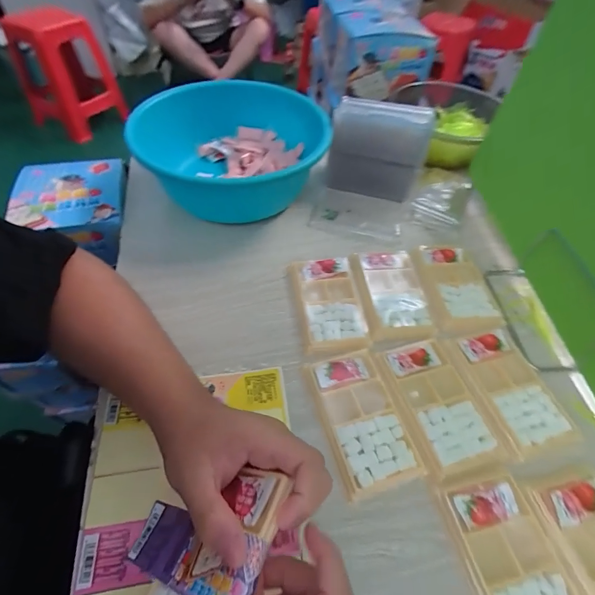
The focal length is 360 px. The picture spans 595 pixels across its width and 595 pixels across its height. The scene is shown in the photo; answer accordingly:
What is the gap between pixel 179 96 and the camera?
0.572m

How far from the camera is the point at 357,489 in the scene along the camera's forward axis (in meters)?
0.309

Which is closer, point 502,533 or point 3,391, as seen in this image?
point 502,533

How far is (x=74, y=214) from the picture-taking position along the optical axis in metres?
0.508

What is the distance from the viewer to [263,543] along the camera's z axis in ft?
0.638

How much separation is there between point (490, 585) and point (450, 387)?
16.3 cm

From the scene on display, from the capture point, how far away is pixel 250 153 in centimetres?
59.9

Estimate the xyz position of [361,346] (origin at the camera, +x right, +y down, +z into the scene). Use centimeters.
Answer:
(7.2, 5.5, 40.1)

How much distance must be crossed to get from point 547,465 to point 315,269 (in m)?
0.318

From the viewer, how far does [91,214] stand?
1.681 feet

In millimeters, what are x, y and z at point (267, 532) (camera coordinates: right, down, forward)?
(-17, 133, 202)

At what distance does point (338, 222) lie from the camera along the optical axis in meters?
0.536

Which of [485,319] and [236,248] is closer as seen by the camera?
[485,319]

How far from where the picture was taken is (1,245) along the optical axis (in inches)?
12.46

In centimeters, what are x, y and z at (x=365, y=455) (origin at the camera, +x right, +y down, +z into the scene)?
(6.3, 14.6, 32.9)

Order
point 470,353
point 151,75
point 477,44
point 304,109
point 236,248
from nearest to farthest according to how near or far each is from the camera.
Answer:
point 470,353 → point 236,248 → point 304,109 → point 477,44 → point 151,75

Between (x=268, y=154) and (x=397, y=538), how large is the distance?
0.545 metres

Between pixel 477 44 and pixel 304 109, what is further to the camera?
pixel 477 44

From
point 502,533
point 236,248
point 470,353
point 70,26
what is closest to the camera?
point 502,533

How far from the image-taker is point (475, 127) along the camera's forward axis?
661 millimetres

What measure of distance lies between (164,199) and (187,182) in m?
0.118

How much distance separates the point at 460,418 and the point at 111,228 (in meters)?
0.510

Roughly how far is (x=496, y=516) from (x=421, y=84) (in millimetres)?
704
